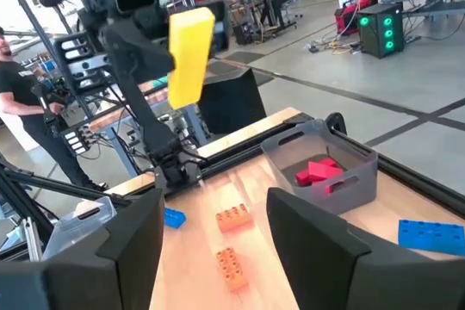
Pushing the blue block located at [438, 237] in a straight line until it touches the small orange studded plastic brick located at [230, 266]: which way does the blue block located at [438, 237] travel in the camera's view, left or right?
left
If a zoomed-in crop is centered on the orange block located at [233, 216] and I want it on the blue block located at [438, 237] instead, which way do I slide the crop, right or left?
right
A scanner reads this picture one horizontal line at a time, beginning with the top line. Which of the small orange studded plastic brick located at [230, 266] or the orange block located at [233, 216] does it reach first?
the orange block
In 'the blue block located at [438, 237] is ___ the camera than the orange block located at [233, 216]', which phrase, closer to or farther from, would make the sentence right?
closer to
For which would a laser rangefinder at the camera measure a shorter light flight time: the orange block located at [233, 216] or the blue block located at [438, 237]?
the blue block
